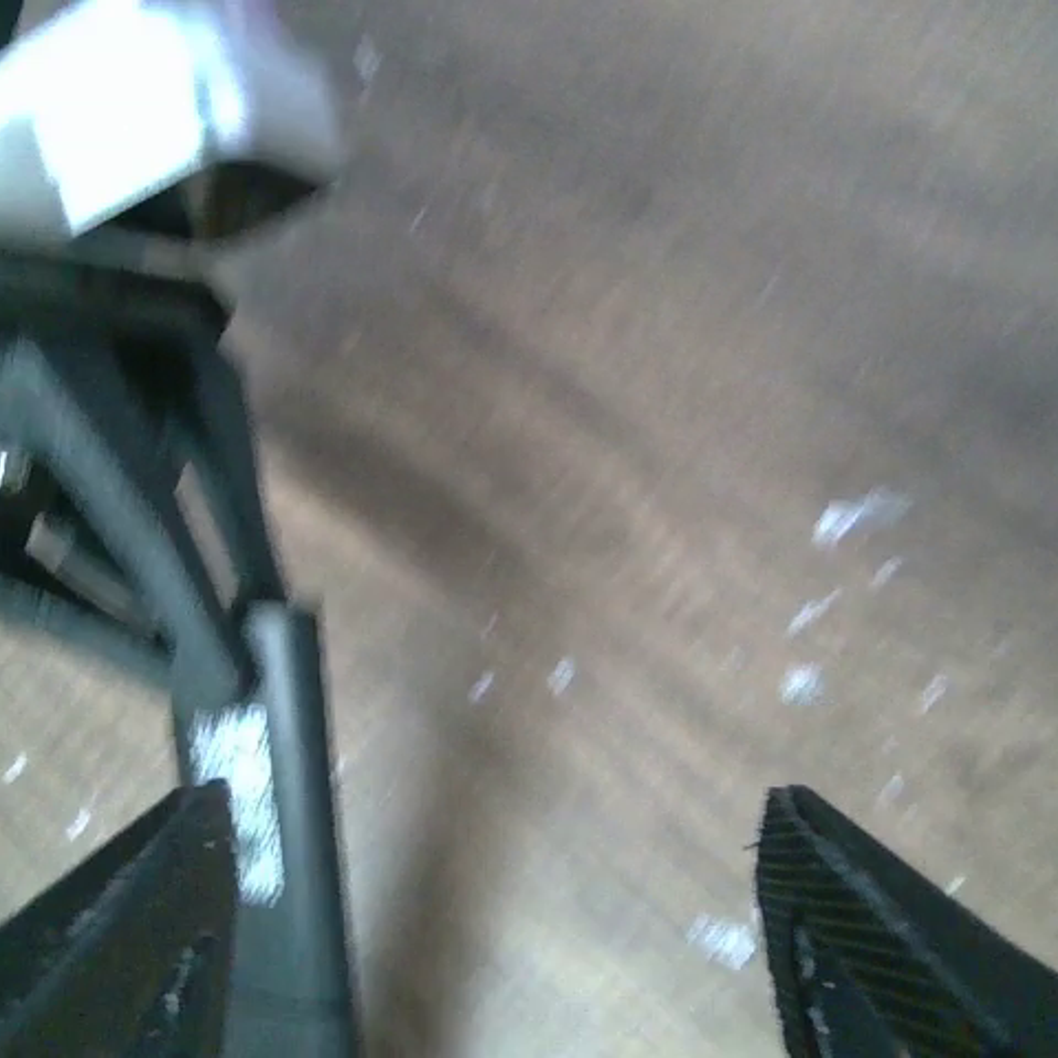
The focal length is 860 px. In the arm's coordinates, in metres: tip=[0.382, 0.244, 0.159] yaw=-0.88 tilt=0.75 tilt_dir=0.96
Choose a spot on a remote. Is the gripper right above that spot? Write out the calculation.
Remote: pixel (287, 816)
Spot straight below the gripper: (659, 804)
Error right in the picture ≈ -0.071 m
Error up in the picture ≈ -0.001 m
Picture right, in the arm's axes = (cos(yaw), sin(yaw)) = (cos(-0.88), sin(-0.88)) = (0.637, -0.771)
Picture up, in the arm's axes = (-sin(yaw), cos(yaw)) = (0.771, 0.637)
Move = error right × picture right + error up × picture up = -0.071 × (0.637, -0.771) + (-0.001) × (0.771, 0.637) = (-0.046, 0.054) m
New position = tip + move = (0.382, 0.244) + (-0.046, 0.054) = (0.336, 0.298) m
Length of the move = √((-0.046)² + 0.054²) = 0.071 m
Lined up (within 0.02 m)? 0.071 ≥ 0.02, so no
